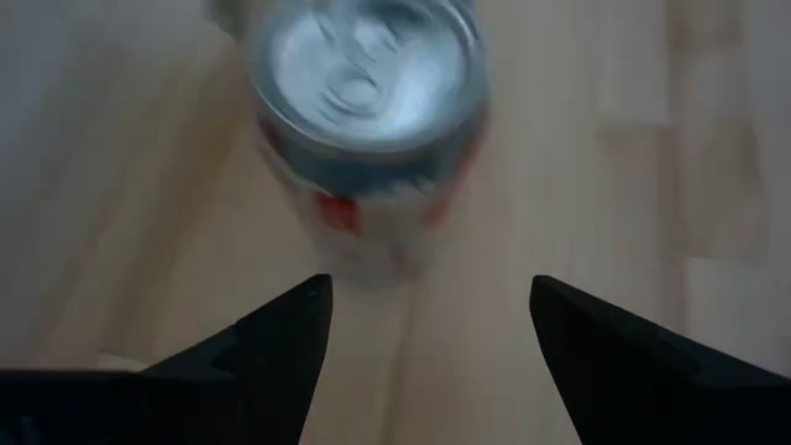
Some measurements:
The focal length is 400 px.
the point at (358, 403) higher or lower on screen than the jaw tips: lower
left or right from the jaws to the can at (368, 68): left
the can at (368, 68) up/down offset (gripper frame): 6 centimeters up
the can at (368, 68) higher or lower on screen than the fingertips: higher
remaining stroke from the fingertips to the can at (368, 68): 3 centimeters
